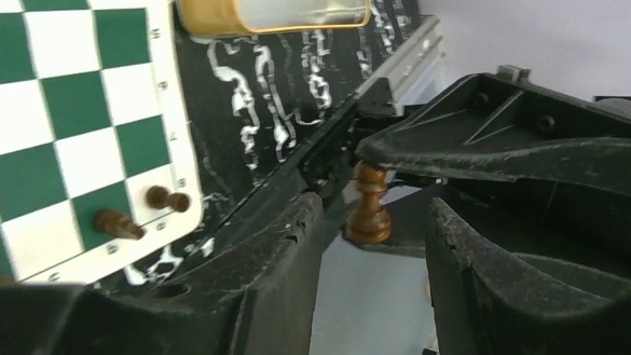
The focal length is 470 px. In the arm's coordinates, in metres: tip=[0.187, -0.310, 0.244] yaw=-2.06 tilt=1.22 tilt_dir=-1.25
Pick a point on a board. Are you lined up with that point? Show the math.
Board: pixel (62, 136)
Going straight down, the gripper lands at: (13, 153)
Offset right in the image ≈ 0.025 m
Offset up in the image ≈ 0.008 m
Image right, in the arm's axes = (cos(yaw), sin(yaw)) = (cos(-2.06), sin(-2.06)) = (-0.470, -0.883)
Image up, in the arm's axes = (-sin(yaw), cos(yaw)) = (0.883, -0.470)
Move = offset right × image right + offset up × image up = 0.025 × (-0.470, -0.883) + 0.008 × (0.883, -0.470) = (-0.005, -0.026) m
Goal = tip + move = (0.187, -0.310) + (-0.005, -0.026) = (0.182, -0.336) m
Distance to move = √((-0.005)² + (-0.026)²) = 0.026 m
Lined up (within 0.02 m)? 0.026 ≥ 0.02, so no
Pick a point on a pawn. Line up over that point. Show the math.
Pawn: pixel (369, 218)
Going straight down, the gripper lands at: (13, 153)
Offset right in the image ≈ 0.009 m
Offset up in the image ≈ -0.008 m
Image right, in the arm's axes = (cos(yaw), sin(yaw)) = (cos(-2.06), sin(-2.06)) = (-0.470, -0.883)
Image up, in the arm's axes = (-sin(yaw), cos(yaw)) = (0.883, -0.470)
Move = offset right × image right + offset up × image up = 0.009 × (-0.470, -0.883) + (-0.008) × (0.883, -0.470) = (-0.011, -0.004) m
Goal = tip + move = (0.187, -0.310) + (-0.011, -0.004) = (0.176, -0.314) m
Distance to move = √((-0.011)² + (-0.004)²) = 0.012 m
Lined up to begin with (within 0.02 m)? 0.012 < 0.02, so yes
